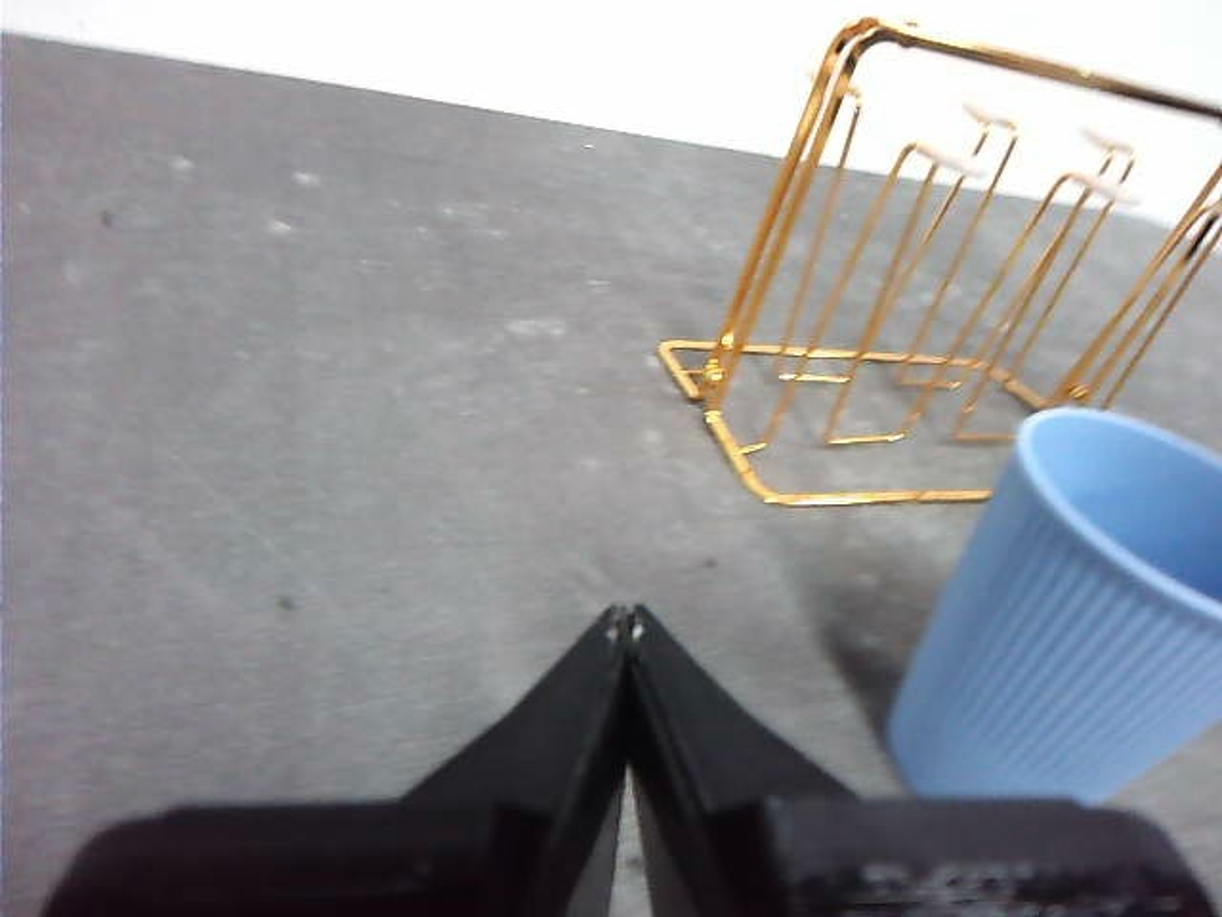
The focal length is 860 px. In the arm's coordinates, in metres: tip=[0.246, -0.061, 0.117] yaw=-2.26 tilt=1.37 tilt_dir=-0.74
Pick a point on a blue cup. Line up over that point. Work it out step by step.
Blue cup: pixel (1079, 621)
Where the gripper would land: below the image
Offset right in the image ≈ 0.115 m
Offset up in the image ≈ 0.053 m
Image right, in the arm's axes = (cos(yaw), sin(yaw)) = (cos(-2.26), sin(-2.26)) = (-0.636, -0.772)
Image up, in the arm's axes = (-sin(yaw), cos(yaw)) = (0.772, -0.636)
Move = offset right · image right + offset up · image up = 0.115 · (-0.636, -0.772) + 0.053 · (0.772, -0.636) = (-0.032, -0.122) m
Goal = tip + move = (0.246, -0.061) + (-0.032, -0.122) = (0.214, -0.183) m
Distance to move = √((-0.032)² + (-0.122)²) = 0.126 m
Lined up already (within 0.02 m)? 0.126 ≥ 0.02, so no
